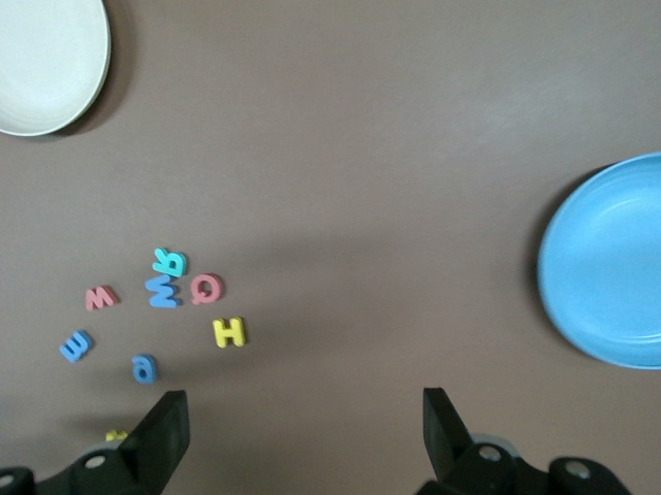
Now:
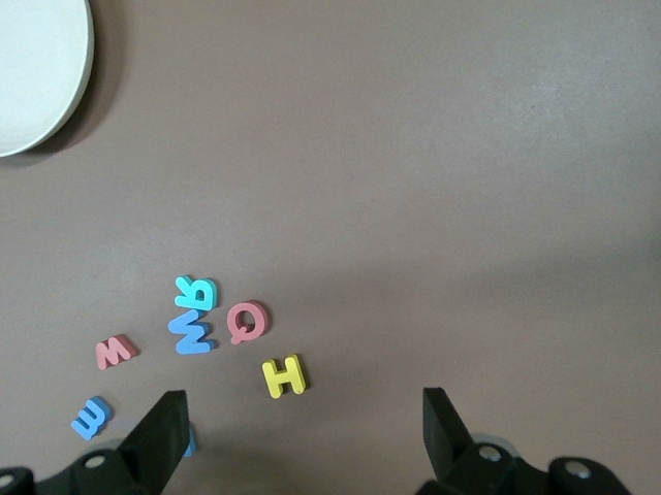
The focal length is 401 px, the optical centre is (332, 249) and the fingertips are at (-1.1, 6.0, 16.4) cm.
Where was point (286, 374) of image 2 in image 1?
[231, 330]
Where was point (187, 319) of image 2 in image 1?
[161, 281]
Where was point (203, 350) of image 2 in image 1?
[171, 305]
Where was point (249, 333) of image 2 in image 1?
[207, 297]
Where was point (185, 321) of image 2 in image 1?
[159, 282]
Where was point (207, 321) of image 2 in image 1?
[176, 284]
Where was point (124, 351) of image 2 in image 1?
[108, 298]
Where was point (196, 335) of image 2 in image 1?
[166, 294]
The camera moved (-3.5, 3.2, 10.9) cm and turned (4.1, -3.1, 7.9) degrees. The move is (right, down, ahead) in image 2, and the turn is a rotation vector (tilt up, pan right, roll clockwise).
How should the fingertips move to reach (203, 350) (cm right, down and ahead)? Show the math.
In image 1: (171, 305)
Lens distortion: small
With the camera's turn undone = (171, 305) rotated by (-4.1, 3.1, -7.9) degrees = (205, 353)
Shift in y = 353 - 350 = 3 px, too small to triangulate
Depth by eye ≈ 33.8 cm
Right of the camera = (x - centre x) * depth / focal length = (203 - 332) * 33.8 / 401 = -10.9 cm
Down from the camera = (y - centre y) * depth / focal length = (350 - 249) * 33.8 / 401 = 8.5 cm
From the fingertips = (right, down, depth) - fingertips = (-10.9, 8.5, 33.8) - (-1.1, 6.0, 16.4) = (-9.8, 2.5, 17.4) cm
Between the fingers? no
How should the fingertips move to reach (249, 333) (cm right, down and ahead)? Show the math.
In image 1: (207, 297)
Lens distortion: small, but the parallax is too slight for a reliable depth
Depth by eye ≈ 32.9 cm
Right of the camera = (x - centre x) * depth / focal length = (249 - 332) * 32.9 / 401 = -6.8 cm
Down from the camera = (y - centre y) * depth / focal length = (333 - 249) * 32.9 / 401 = 6.9 cm
From the fingertips = (right, down, depth) - fingertips = (-6.8, 6.9, 32.9) - (-1.1, 6.0, 16.4) = (-5.7, 0.9, 16.5) cm
Between the fingers? no
